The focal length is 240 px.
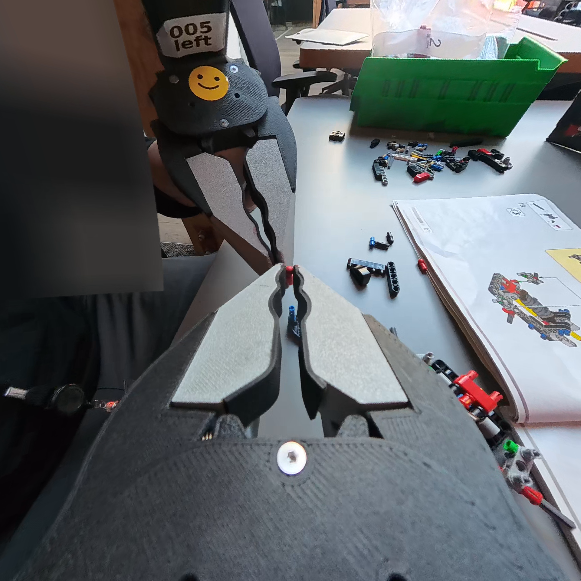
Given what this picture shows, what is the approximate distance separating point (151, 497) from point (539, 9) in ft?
14.913

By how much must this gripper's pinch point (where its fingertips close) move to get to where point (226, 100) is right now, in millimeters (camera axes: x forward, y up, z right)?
(9, 112, -42)

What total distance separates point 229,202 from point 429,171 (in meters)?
0.348

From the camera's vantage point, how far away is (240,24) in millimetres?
844

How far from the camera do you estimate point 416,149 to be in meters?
0.408

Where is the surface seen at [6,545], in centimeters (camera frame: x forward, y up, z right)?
(20.9, -21.8, -24.4)

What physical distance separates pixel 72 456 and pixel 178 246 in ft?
3.945

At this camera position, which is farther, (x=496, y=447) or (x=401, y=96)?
(x=401, y=96)

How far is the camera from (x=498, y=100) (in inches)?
15.51

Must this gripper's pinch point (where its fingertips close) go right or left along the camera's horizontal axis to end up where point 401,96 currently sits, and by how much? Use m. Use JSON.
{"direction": "right", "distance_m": 0.193}

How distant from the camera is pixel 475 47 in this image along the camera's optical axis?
43.0 cm

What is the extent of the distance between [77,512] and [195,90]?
207 mm

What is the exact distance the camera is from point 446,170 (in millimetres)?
372

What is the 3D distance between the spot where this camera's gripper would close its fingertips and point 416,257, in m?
0.178

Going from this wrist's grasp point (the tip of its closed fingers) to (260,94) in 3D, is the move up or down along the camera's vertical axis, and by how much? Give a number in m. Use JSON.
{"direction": "up", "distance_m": 0.120}

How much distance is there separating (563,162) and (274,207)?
501 mm

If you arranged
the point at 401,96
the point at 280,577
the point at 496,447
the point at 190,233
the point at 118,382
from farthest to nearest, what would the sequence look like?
the point at 190,233 > the point at 401,96 > the point at 118,382 > the point at 496,447 > the point at 280,577

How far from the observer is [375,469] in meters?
0.048

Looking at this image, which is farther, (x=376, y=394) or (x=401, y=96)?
(x=401, y=96)

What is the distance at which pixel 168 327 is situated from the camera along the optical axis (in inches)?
14.37

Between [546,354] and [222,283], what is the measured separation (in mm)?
273

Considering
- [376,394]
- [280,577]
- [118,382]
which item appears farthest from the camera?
[118,382]

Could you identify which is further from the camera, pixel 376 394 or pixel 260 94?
pixel 260 94

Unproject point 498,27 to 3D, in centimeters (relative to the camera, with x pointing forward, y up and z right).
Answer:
(45.8, 49.4, 39.1)

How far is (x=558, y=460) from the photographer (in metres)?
0.147

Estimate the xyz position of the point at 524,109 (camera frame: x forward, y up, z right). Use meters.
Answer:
(0.395, 0.292, 0.379)

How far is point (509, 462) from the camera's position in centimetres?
14.1
